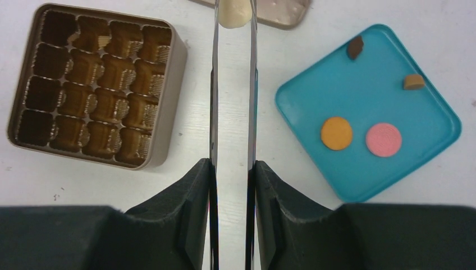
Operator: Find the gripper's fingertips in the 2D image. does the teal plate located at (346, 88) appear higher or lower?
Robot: higher
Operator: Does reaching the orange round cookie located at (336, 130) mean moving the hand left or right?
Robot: right
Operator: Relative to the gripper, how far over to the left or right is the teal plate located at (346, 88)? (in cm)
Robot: right by 15.2 cm
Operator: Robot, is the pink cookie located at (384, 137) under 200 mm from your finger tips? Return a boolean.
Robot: false
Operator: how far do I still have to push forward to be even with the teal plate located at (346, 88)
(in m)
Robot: 0.176 m
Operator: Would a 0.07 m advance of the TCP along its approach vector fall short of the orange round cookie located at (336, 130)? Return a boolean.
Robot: true
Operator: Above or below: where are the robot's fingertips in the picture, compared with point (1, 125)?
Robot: below
